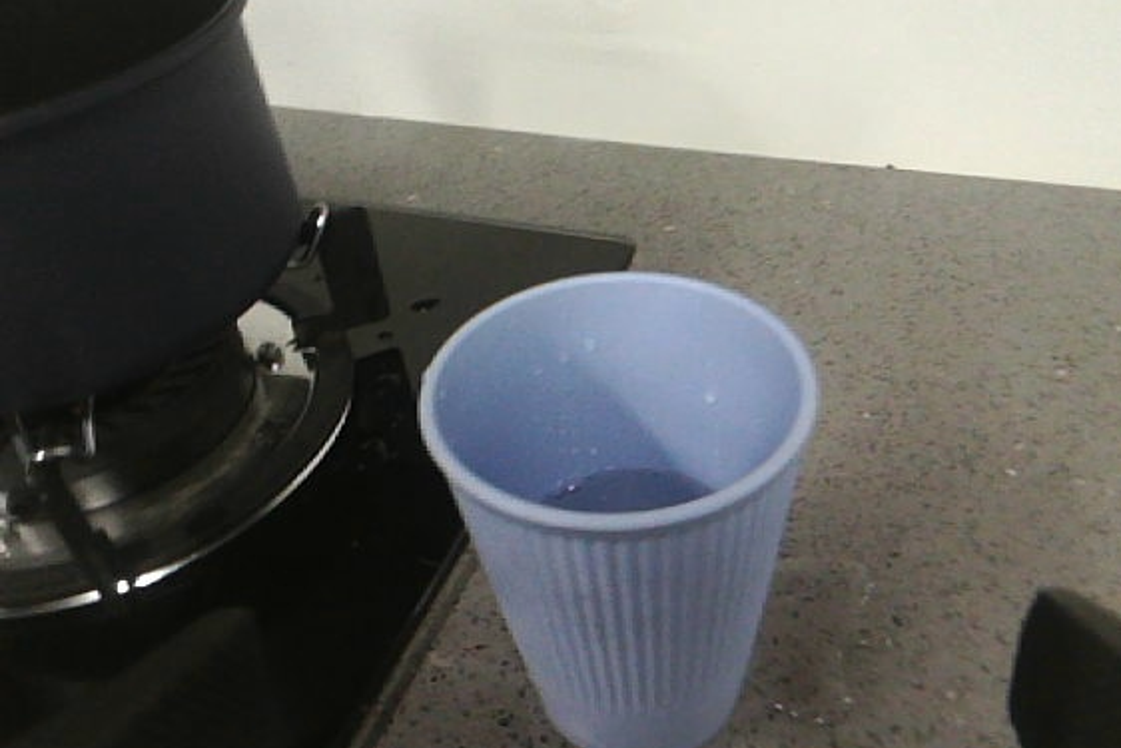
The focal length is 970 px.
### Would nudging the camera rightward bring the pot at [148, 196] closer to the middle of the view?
no

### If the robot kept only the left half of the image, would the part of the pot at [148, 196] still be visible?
yes

